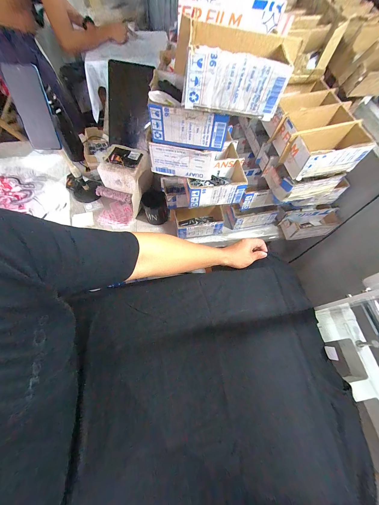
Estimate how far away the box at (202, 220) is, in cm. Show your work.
Edges: (175, 224), (223, 219)
Real size: about 16.6 cm
Size in the image = sqrt((223 - 175)^2 + (224 - 219)^2) = 48 px
Focal length: about 190 px
Depth = focal length * real size / size in the image = 190 * 16.6 / 48 = 65.7 cm
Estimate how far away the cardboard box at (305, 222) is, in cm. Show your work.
Edges: (279, 226), (339, 218)
Real size: about 20.9 cm
Size in the image = sqrt((339 - 279)^2 + (226 - 218)^2) = 61 px
Depth = focal length * real size / size in the image = 190 * 20.9 / 61 = 65.1 cm
